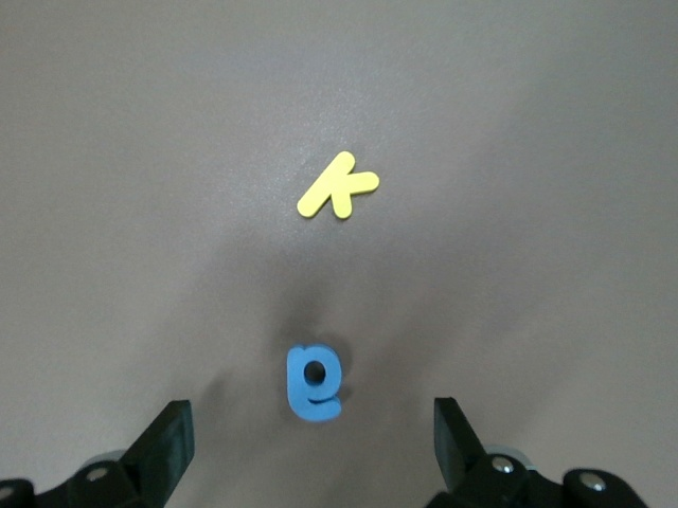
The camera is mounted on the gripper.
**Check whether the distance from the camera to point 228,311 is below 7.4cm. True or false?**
false

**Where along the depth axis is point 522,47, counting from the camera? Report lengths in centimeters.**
about 18.7cm

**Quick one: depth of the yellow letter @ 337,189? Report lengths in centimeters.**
about 18.3cm

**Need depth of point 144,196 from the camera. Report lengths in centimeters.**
about 18.3cm

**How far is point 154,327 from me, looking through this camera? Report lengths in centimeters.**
about 18.5cm

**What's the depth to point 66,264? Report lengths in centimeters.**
about 18.3cm

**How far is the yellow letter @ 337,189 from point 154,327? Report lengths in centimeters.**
about 10.3cm

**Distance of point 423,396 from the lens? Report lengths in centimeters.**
about 19.0cm

